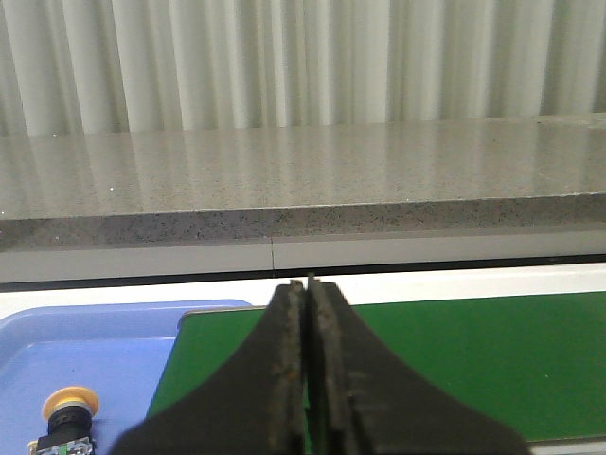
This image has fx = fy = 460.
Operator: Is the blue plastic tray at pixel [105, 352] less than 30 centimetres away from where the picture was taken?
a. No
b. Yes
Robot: a.
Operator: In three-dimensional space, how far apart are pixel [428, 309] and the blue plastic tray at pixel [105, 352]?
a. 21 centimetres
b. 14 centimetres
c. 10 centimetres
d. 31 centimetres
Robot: d.
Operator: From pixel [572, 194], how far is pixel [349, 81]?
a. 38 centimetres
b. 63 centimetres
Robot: b.
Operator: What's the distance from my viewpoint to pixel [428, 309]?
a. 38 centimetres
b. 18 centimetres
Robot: a.
